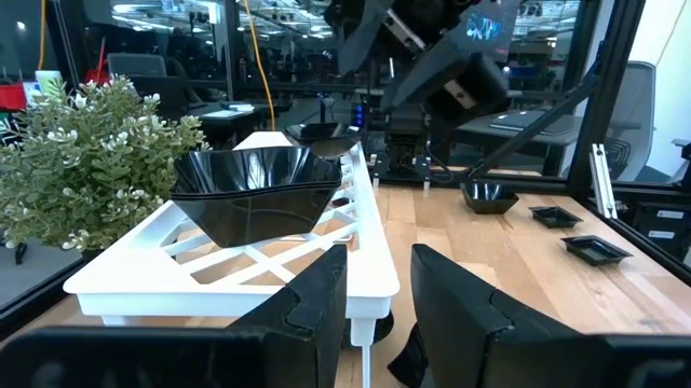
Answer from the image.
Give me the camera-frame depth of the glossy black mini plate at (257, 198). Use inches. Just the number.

7.1

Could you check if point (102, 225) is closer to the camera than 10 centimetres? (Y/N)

N

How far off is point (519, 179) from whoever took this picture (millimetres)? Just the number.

756

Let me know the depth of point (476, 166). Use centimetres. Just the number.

76.6

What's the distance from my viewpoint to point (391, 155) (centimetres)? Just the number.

74.9

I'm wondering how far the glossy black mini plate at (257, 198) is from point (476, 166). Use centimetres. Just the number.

67.4

